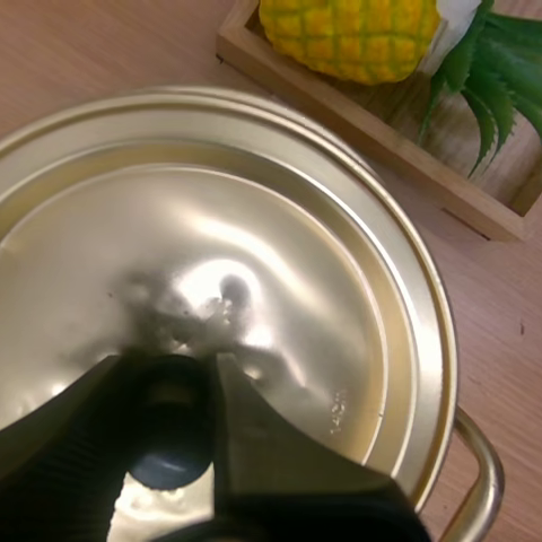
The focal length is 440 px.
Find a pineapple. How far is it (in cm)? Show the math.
Pixel: (368, 42)
Edge pixels: (271, 42), (430, 42)
Span in the image = 430 − 271 = 159 px
Actual span ≈ 5.7 cm
Depth = focal length × actual span ÷ span in the image = 440 × 5.7 ÷ 159 = 15.8 cm
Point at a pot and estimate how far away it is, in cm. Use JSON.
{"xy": [195, 223], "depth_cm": 13.5}
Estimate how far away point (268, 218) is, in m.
0.135
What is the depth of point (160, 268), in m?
0.136
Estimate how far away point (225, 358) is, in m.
0.127
